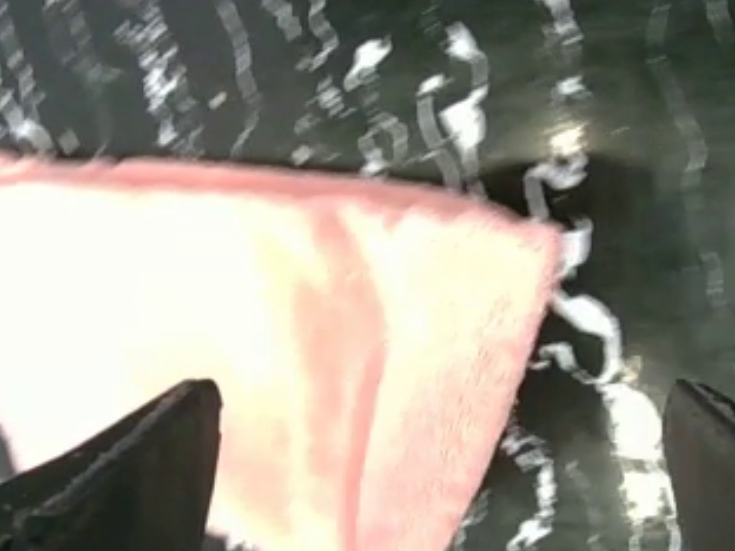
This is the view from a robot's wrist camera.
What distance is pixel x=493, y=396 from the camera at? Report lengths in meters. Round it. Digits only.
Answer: 0.30
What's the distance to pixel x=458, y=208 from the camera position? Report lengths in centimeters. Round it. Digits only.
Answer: 32
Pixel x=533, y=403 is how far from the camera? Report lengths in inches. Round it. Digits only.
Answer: 15
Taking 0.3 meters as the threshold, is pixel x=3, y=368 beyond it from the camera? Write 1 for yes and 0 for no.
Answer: 1
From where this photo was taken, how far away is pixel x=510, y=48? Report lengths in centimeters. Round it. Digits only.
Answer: 33
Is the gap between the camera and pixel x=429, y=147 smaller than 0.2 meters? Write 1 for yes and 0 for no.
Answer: 0
